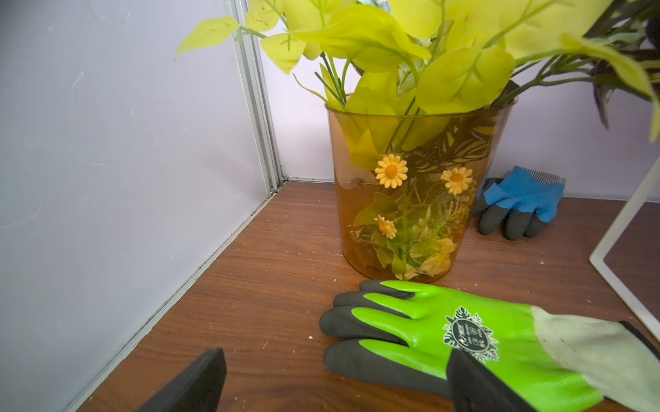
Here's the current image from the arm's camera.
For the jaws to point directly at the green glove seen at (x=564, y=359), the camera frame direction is down.
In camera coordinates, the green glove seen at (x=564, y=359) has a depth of 173 mm.
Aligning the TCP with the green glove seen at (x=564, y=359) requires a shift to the right.
